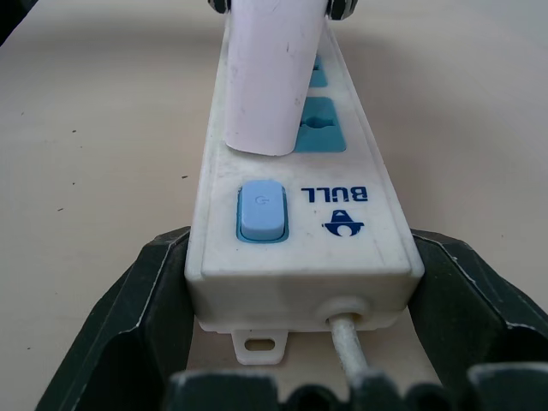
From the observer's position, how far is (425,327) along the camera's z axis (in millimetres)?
77

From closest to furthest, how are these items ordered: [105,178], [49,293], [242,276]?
1. [242,276]
2. [49,293]
3. [105,178]

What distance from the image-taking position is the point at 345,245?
3.09 inches

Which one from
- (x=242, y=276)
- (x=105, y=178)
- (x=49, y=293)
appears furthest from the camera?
(x=105, y=178)

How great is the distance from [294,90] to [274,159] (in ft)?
0.065

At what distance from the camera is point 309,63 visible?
88mm

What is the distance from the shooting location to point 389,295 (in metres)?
0.079

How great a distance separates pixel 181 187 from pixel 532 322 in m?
0.120

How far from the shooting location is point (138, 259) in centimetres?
7.3

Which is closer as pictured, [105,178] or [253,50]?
[253,50]

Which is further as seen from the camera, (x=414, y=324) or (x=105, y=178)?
(x=105, y=178)

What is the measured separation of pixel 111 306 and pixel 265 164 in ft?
0.176

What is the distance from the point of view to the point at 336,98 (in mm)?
122

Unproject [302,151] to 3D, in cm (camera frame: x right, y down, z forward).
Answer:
(1.0, -1.6, 10.0)

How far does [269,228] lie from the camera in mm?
78

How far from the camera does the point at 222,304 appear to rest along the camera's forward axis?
7.9 centimetres

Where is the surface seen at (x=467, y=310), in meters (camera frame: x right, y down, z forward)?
(0.038, 0.020, 0.064)

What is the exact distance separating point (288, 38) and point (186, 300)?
67 mm

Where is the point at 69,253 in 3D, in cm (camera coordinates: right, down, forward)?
(-6.9, 1.7, 11.5)

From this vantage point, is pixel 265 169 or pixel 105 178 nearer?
pixel 265 169

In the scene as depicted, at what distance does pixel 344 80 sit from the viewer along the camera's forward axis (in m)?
0.132

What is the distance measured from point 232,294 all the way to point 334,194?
0.120 feet
